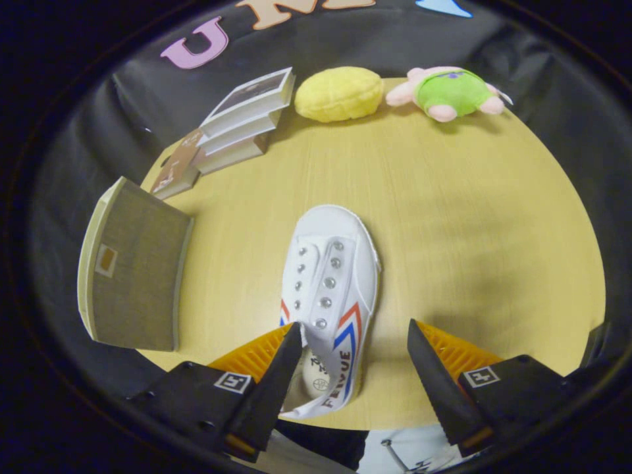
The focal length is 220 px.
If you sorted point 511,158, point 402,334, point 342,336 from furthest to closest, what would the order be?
point 511,158 → point 402,334 → point 342,336

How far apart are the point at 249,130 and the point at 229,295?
0.33 metres

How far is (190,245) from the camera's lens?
1.175 ft

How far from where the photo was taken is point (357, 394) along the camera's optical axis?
0.17 m

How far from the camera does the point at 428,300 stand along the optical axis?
198 millimetres

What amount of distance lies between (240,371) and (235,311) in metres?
0.21

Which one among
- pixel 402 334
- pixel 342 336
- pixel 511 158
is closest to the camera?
pixel 342 336

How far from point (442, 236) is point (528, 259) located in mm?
126

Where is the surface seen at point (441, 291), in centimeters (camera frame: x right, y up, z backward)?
(13.3, -6.8, -19.7)

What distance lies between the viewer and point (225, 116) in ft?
1.03

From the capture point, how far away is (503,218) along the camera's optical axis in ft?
0.65

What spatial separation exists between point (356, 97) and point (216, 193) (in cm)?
32.3

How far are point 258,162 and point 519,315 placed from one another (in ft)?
1.61

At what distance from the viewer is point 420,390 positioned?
0.505 ft

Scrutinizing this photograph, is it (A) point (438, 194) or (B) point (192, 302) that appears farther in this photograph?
(B) point (192, 302)

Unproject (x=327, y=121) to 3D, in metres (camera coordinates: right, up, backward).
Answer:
(0.011, 0.251, -0.355)

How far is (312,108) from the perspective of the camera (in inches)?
12.66

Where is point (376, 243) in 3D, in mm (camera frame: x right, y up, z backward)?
(71, -8, -245)

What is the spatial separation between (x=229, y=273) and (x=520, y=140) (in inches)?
22.24

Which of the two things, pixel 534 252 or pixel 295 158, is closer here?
pixel 534 252

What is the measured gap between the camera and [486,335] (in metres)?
0.16

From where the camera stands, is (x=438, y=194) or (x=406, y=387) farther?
(x=438, y=194)

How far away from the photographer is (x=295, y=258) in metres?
0.21
